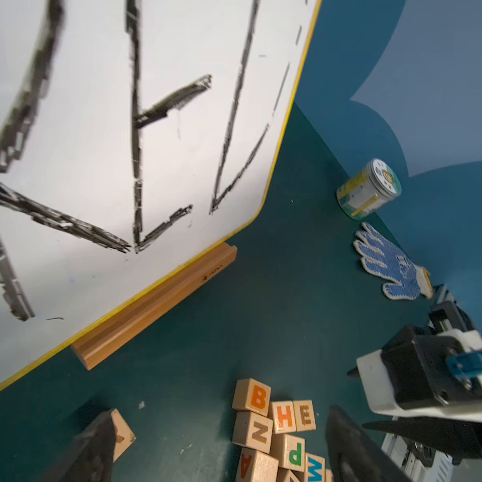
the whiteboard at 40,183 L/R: Left.
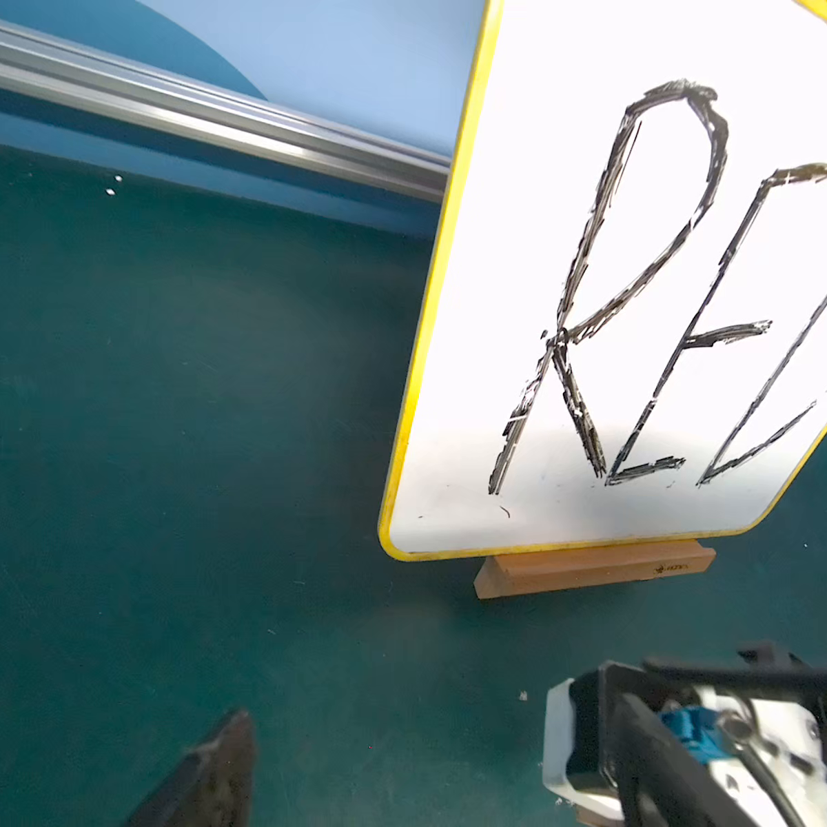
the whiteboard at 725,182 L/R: Right.
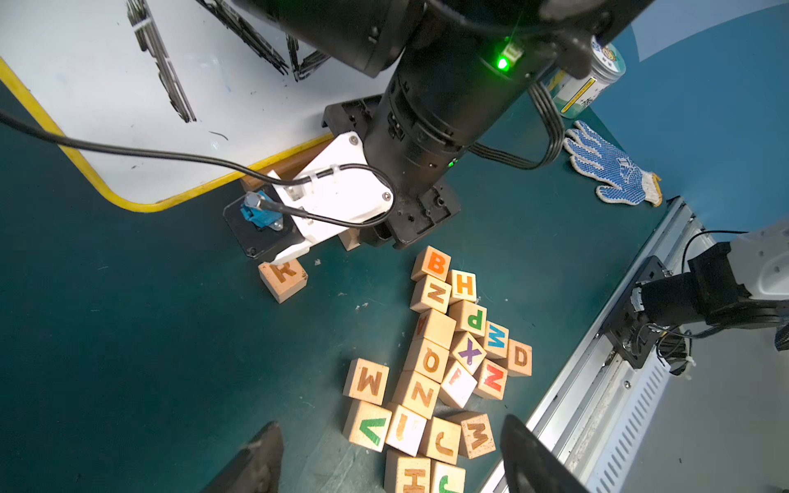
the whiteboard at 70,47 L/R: Left.
